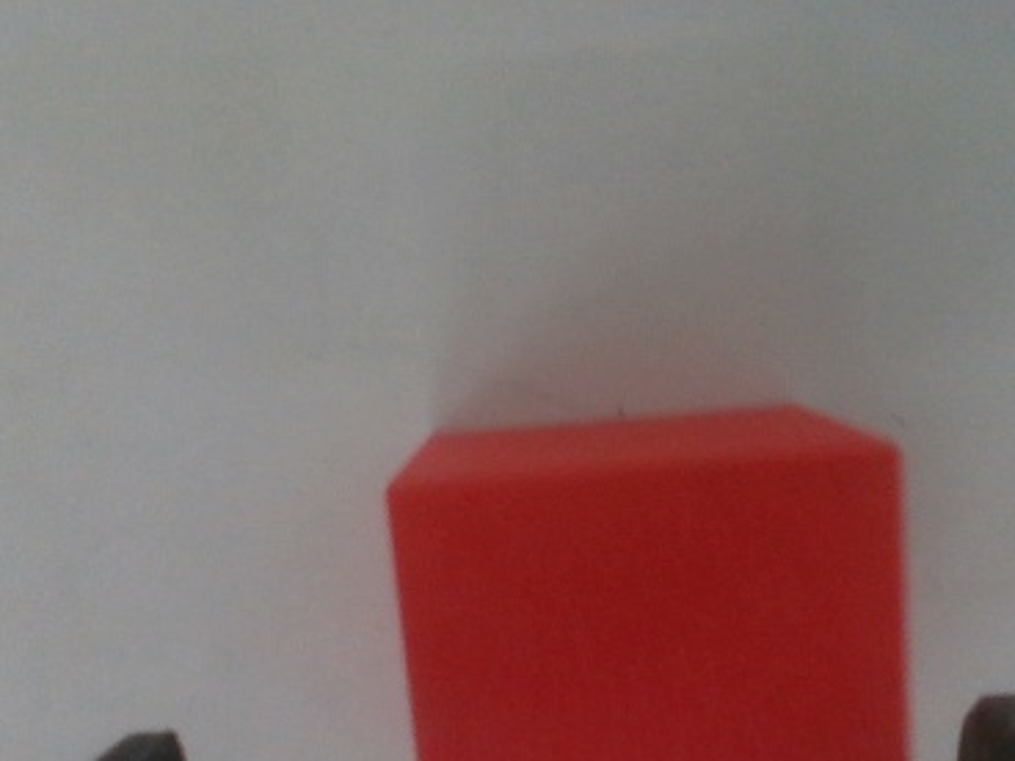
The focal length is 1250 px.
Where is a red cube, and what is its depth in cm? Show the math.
Position in the image: (646, 561)
Edge pixels: (408, 686), (903, 649)
Span in pixels = √((903 - 408)² + (686 - 649)²) = 496 px
Real span ≈ 5.3 cm
Distance = focal length · real span / span in pixels = 1250 · 5.3 / 496 = 13.4 cm
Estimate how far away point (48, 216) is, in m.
0.159
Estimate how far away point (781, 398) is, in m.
0.166
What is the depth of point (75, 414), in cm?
16.4
